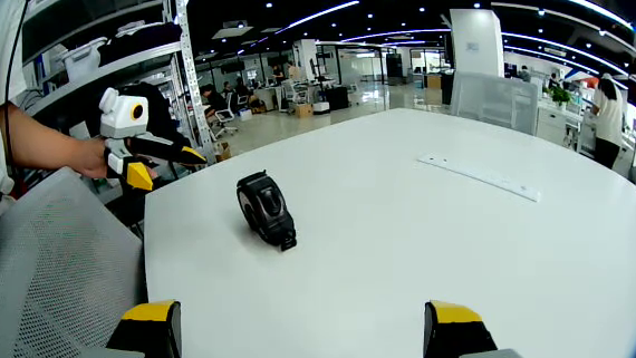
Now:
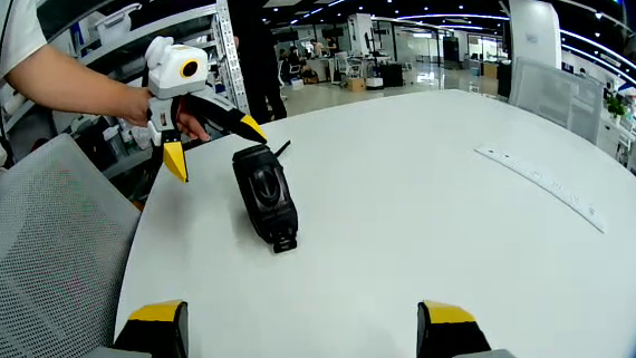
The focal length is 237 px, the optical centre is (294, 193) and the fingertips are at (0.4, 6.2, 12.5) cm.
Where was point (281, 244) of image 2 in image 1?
[286, 243]
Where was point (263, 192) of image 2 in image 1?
[270, 206]
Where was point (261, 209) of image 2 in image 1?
[268, 219]
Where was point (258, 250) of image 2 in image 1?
[265, 252]
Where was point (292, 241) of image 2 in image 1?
[293, 240]
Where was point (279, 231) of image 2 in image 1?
[283, 234]
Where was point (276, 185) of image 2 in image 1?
[277, 200]
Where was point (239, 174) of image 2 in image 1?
[245, 195]
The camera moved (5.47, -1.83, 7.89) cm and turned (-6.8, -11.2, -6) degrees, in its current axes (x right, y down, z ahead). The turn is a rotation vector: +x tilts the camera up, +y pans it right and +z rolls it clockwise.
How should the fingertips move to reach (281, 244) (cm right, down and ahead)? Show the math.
Match in image 1: (286, 243)
Lens distortion: small
With the camera's turn undone = (286, 243) rotated by (6.8, 11.2, 6) degrees = (329, 216)
Disparity in x = 329 − 281 = 48 px
Pixels from centre = 329 − 294 = 35 px
Depth = (focal length × move right − pixels from centre × move ahead) ÷ disparity = (237 × 5.47 − 35 × 7.89) ÷ 48 = (1296.39 − 276.15) ÷ 48 = 1020.24 ÷ 48 = 21.3 cm
Right of the camera = (x − centre x) × depth ÷ focal length = (281 − 294) × 21.3 ÷ 237 = -1.2 cm
Down from the camera = (y − centre y) × depth ÷ focal length = (244 − 193) × 21.3 ÷ 237 = 4.6 cm
From the fingertips = (right, down, depth) − fingertips = (-1.2, 4.6, 21.3) − (0.4, 6.2, 12.5) = (-1.6, -1.6, 8.8) cm
Is that point where the fingertips would close? no
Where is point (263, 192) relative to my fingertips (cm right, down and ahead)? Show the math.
Match in image 1: (270, 206)
Lens distortion: small
With the camera's turn undone = (270, 206) rotated by (6.8, 11.2, 6) degrees = (317, 178)
Disparity in x = 317 − 263 = 54 px
Pixels from centre = 317 − 294 = 23 px
Depth = (focal length × move right − pixels from centre × move ahead) ÷ disparity = (237 × 5.47 − 23 × 7.89) ÷ 54 = (1296.39 − 181.47) ÷ 54 = 1114.92 ÷ 54 = 20.6 cm
Right of the camera = (x − centre x) × depth ÷ focal length = (263 − 294) × 20.6 ÷ 237 = -2.7 cm
Down from the camera = (y − centre y) × depth ÷ focal length = (192 − 193) × 20.6 ÷ 237 = -0.1 cm
From the fingertips = (right, down, depth) − fingertips = (-2.7, -0.1, 20.6) − (0.4, 6.2, 12.5) = (-3.1, -6.3, 8.1) cm
Is that point where the fingertips would close? no
